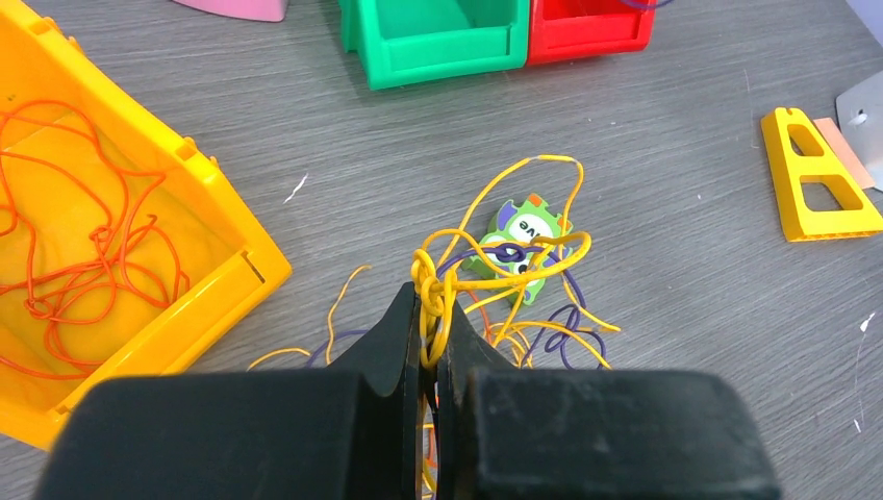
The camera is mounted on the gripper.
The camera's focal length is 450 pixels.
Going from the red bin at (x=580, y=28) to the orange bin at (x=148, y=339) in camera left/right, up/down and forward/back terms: 9.1in left, 8.1in down and 5.7in back.
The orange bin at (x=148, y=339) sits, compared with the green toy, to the left in the photo.
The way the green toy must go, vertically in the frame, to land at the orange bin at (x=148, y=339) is down.
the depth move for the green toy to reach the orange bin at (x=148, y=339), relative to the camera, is closer
